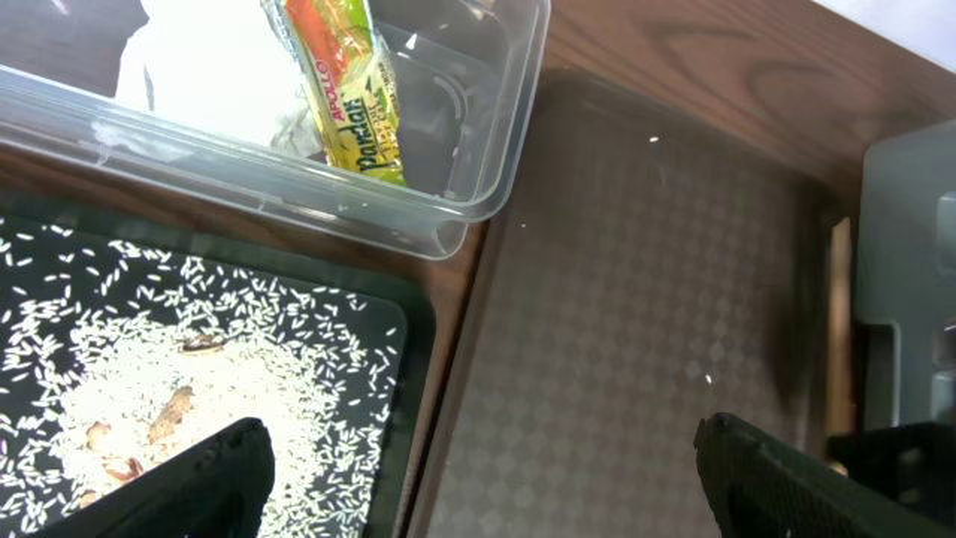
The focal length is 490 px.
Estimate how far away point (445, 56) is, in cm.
32.6
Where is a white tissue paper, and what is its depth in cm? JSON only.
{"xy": [211, 73], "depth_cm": 27.1}
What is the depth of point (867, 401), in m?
0.384
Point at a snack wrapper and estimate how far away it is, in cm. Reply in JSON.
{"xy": [336, 42], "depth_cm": 26.0}
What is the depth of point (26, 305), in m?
0.244
